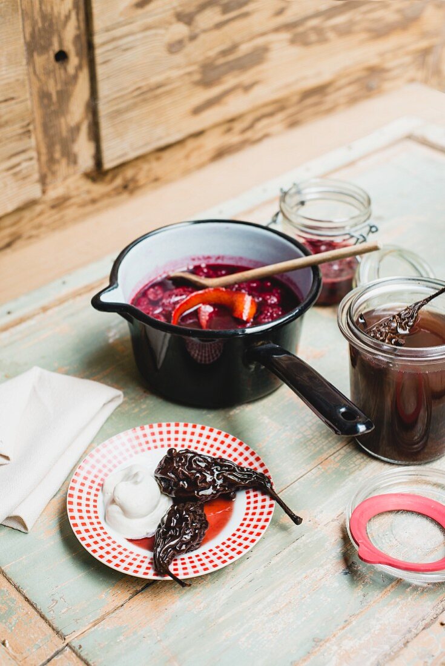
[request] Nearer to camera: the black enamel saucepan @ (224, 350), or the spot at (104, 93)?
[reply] The black enamel saucepan @ (224, 350).
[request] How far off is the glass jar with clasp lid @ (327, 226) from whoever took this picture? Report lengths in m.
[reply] 1.179 m.
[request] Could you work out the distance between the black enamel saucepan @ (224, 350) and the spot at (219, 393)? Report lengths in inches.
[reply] 2.2 in.
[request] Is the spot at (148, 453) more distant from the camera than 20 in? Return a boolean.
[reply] True
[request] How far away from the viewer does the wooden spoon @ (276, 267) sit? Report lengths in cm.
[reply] 107.8 cm.
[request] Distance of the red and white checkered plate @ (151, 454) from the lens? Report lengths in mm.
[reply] 1008 mm.
